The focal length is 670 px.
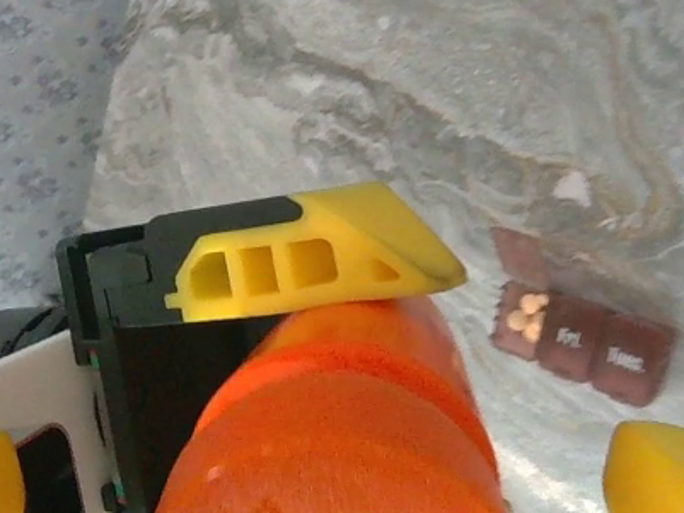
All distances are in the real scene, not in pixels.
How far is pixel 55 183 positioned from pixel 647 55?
651 mm

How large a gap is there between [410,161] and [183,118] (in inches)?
10.47

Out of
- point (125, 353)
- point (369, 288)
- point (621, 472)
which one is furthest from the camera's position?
point (125, 353)

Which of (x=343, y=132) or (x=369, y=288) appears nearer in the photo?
(x=369, y=288)

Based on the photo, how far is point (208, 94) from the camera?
23.06 inches

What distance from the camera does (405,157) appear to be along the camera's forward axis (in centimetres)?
44.1

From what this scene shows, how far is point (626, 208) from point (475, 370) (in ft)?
0.422

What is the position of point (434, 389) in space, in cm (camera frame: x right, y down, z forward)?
(1.4, 2.0, 10.4)

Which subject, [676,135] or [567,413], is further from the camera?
[567,413]

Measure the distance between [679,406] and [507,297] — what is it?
0.095 metres

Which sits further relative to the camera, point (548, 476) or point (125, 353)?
point (548, 476)

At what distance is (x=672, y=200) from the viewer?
0.334 metres

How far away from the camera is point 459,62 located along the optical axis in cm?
41.4

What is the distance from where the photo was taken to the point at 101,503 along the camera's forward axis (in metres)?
0.174

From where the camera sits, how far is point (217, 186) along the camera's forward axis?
1.884 feet

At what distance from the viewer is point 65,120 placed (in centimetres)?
74.7

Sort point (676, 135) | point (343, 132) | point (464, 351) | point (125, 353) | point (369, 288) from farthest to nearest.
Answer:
point (343, 132)
point (464, 351)
point (676, 135)
point (125, 353)
point (369, 288)

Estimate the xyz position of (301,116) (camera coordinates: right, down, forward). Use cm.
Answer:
(-3.2, -10.8, 50.7)

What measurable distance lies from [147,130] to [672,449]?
2.077 ft

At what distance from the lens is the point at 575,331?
1.123ft

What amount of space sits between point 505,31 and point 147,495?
1.083ft

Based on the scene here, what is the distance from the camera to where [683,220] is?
33.1 centimetres

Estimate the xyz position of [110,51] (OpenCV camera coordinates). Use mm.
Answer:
(-273, -241, 755)
